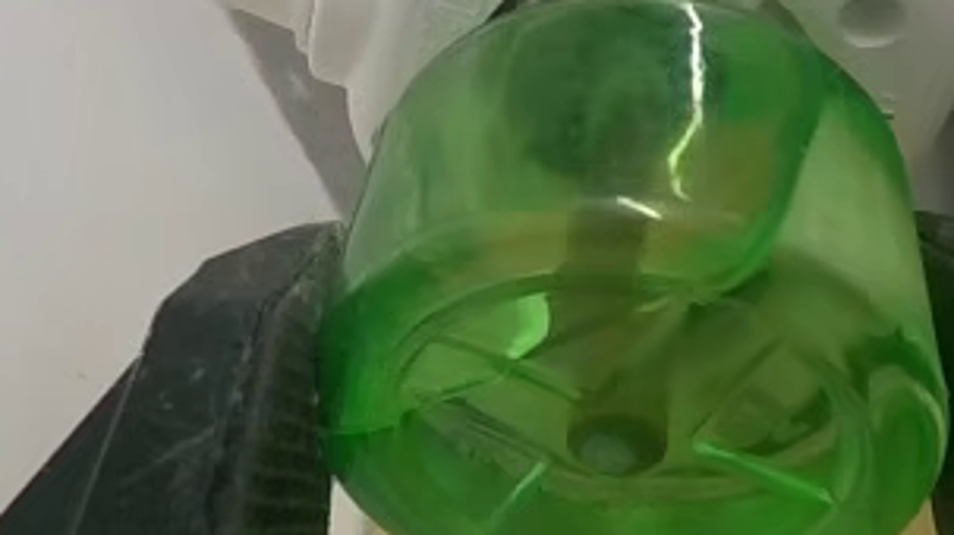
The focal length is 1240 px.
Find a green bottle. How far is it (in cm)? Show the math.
Position in the image: (631, 379)
Opposite edges: (323, 358), (918, 253)
Size in pixels = sqrt((918 - 323)**2 + (358 - 253)**2) = 604 px
Physical size ~ 4.0 cm
Depth = focal length * physical size / size in pixels = 1240 * 4.0 / 604 = 8.2 cm
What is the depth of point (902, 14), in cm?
10.2
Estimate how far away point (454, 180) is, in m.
0.083
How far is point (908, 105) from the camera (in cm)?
10.4
